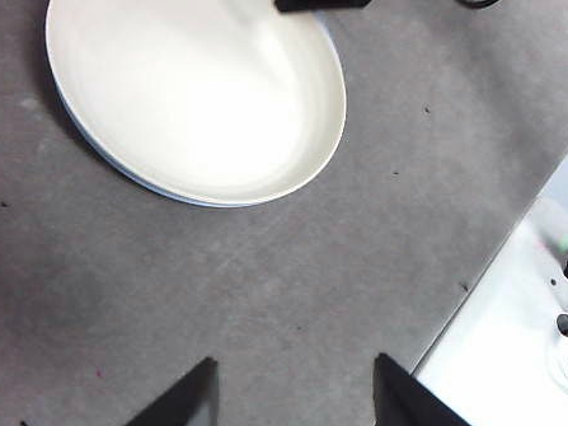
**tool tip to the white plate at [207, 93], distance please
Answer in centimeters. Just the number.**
32.4

